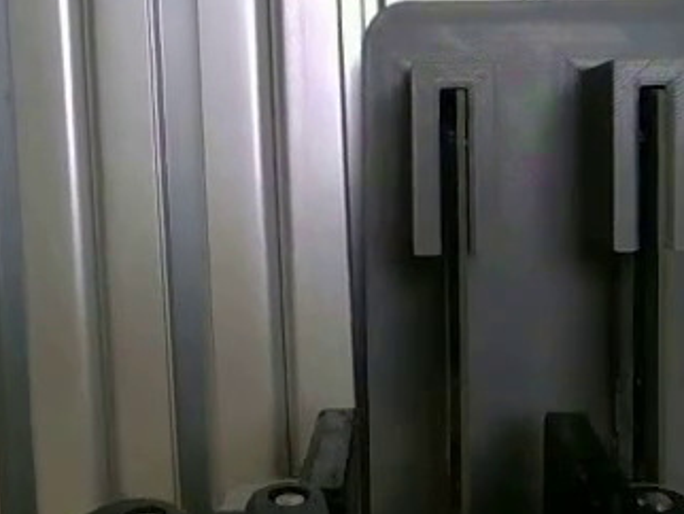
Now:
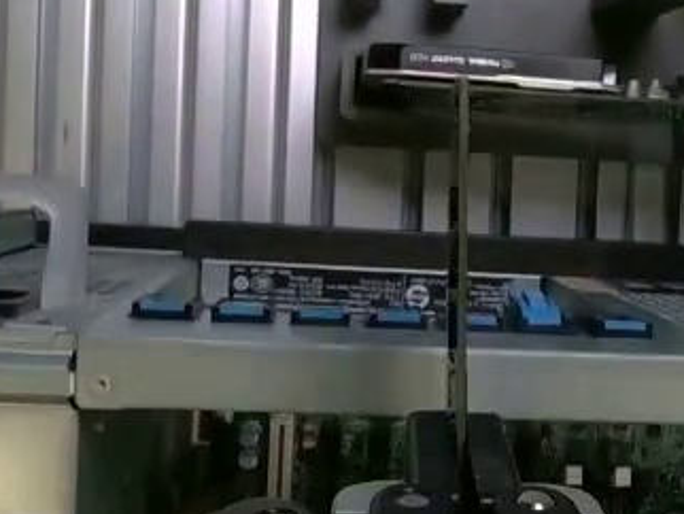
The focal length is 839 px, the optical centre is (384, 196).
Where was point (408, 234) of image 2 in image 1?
out of view
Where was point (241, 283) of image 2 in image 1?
out of view
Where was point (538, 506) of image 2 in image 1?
on the gripper
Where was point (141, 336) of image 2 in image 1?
out of view
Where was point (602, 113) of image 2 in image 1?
out of view
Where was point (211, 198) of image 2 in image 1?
out of view
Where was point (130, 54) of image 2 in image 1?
out of view
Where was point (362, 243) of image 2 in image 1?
out of view
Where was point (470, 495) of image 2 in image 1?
on the gripper
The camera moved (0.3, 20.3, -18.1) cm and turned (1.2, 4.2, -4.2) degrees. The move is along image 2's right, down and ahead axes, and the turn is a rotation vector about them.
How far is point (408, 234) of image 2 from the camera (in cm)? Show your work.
Match in image 1: out of view, so can't triangulate
Depth ≈ 35.3 cm
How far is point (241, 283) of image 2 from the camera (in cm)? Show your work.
Match in image 1: out of view, so can't triangulate
Depth ≈ 34.6 cm
